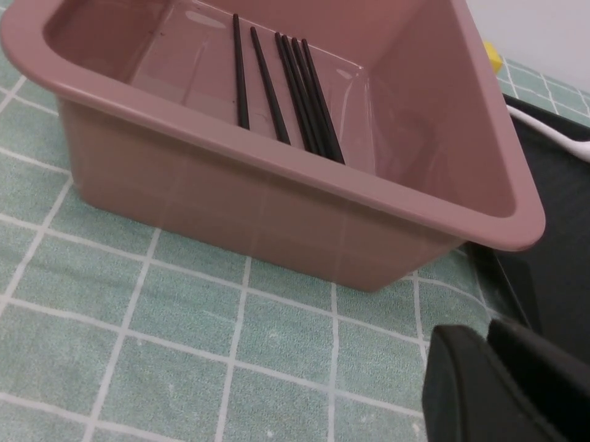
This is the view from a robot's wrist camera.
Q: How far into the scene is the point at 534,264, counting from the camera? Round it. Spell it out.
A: Thirty-seven centimetres.
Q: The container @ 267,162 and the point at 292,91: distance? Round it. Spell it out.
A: Twenty-one centimetres.
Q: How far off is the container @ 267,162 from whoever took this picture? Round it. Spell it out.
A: Twenty centimetres.
